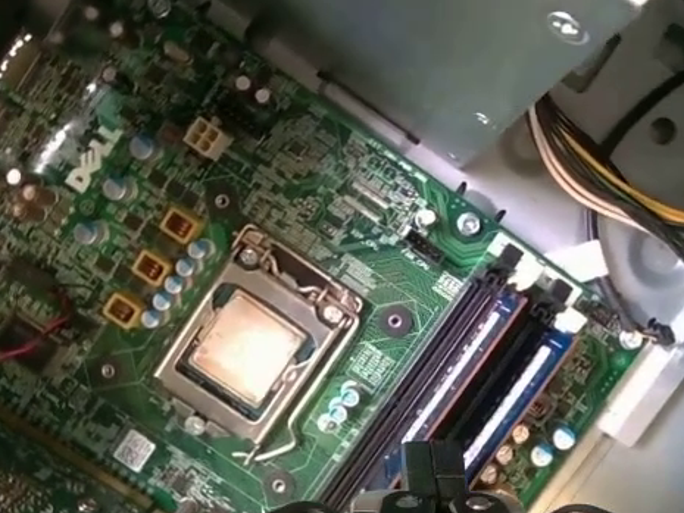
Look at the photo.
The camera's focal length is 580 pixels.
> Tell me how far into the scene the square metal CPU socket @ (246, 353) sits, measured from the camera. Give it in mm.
Around 207 mm.
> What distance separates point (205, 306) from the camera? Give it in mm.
The depth is 209 mm.
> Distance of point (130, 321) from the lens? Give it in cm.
The depth is 20.7 cm.
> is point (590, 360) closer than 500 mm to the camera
Yes
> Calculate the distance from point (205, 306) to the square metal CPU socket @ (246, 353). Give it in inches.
About 0.9 in, straight-line.
